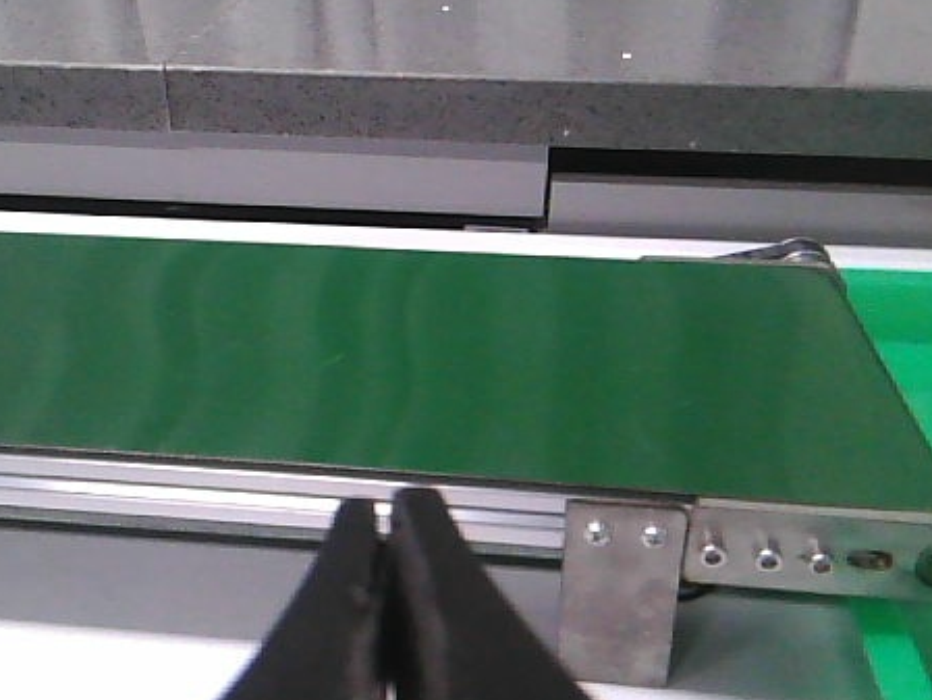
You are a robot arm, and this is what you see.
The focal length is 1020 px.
Operator: Distance of the metal bracket at pixel (623, 543) from the lens, in centimetres? Answer in a sentence.
Robot: From the lens, the metal bracket at pixel (623, 543) is about 29.5 cm away.
Operator: To pick up the metal bracket at pixel (623, 543), how wide is it across, in centimetres? Answer in a sentence.
Robot: In reality, the metal bracket at pixel (623, 543) is 3.3 cm wide.
